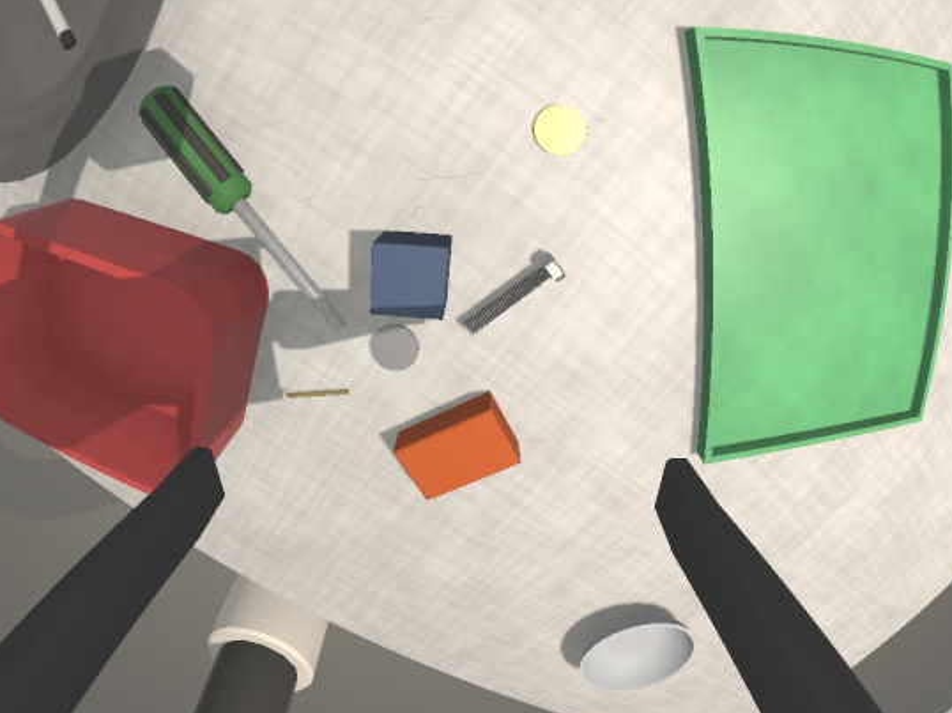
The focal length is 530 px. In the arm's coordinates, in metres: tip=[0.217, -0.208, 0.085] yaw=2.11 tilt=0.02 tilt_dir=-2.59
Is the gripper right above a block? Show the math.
Block: pixel (409, 275)
Where the gripper would land: (458, 298)
Gap right in the picture ≈ -0.018 m
Gap up in the picture ≈ 0.019 m
Picture right, in the arm's axes = (cos(yaw), sin(yaw)) = (cos(2.11), sin(2.11)) = (-0.513, 0.858)
Picture up, in the arm's axes = (-sin(yaw), cos(yaw)) = (-0.858, -0.513)
Move = gap right * picture right + gap up * picture up = -0.018 * (-0.513, 0.858) + 0.019 * (-0.858, -0.513) = (-0.007, -0.025) m
New position = tip + move = (0.217, -0.208) + (-0.007, -0.025) = (0.210, -0.233) m
Distance to move = sqrt((-0.007)^2 + (-0.025)^2) = 0.026 m
Lined up (within 0.02 m)? 0.026 >= 0.02, so no
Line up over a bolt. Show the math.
Bolt: pixel (515, 292)
Where the gripper would land: (458, 298)
Gap right in the picture ≈ 0.027 m
Gap up in the picture ≈ 0.006 m
Picture right, in the arm's axes = (cos(yaw), sin(yaw)) = (cos(2.11), sin(2.11)) = (-0.513, 0.858)
Picture up, in the arm's axes = (-sin(yaw), cos(yaw)) = (-0.858, -0.513)
Move = gap right * picture right + gap up * picture up = 0.027 * (-0.513, 0.858) + 0.006 * (-0.858, -0.513) = (-0.019, 0.020) m
New position = tip + move = (0.217, -0.208) + (-0.019, 0.020) = (0.198, -0.188) m
Distance to move = sqrt((-0.019)^2 + 0.020^2) = 0.028 m
Lined up to begin with (within 0.02 m)? 0.028 >= 0.02, so no
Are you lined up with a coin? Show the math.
Coin: pixel (395, 347)
Where the gripper would land: (458, 298)
Gap right in the picture ≈ -0.030 m
Gap up in the picture ≈ -0.024 m
Picture right, in the arm's axes = (cos(yaw), sin(yaw)) = (cos(2.11), sin(2.11)) = (-0.513, 0.858)
Picture up, in the arm's axes = (-sin(yaw), cos(yaw)) = (-0.858, -0.513)
Move = gap right * picture right + gap up * picture up = -0.030 * (-0.513, 0.858) + (-0.024) * (-0.858, -0.513) = (0.036, -0.013) m
New position = tip + move = (0.217, -0.208) + (0.036, -0.013) = (0.253, -0.221) m
Distance to move = sqrt(0.036^2 + (-0.013)^2) = 0.038 m
Lined up (within 0.02 m)? 0.038 >= 0.02, so no
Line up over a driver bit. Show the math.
Driver bit: pixel (317, 393)
Where the gripper would land: (458, 298)
Gap right in the picture ≈ -0.072 m
Gap up in the picture ≈ -0.050 m
Picture right, in the arm's axes = (cos(yaw), sin(yaw)) = (cos(2.11), sin(2.11)) = (-0.513, 0.858)
Picture up, in the arm's axes = (-sin(yaw), cos(yaw)) = (-0.858, -0.513)
Move = gap right * picture right + gap up * picture up = -0.072 * (-0.513, 0.858) + (-0.050) * (-0.858, -0.513) = (0.080, -0.036) m
New position = tip + move = (0.217, -0.208) + (0.080, -0.036) = (0.297, -0.244) m
Distance to move = sqrt(0.080^2 + (-0.036)^2) = 0.088 m
Lined up to begin with (within 0.02 m)? 0.088 >= 0.02, so no
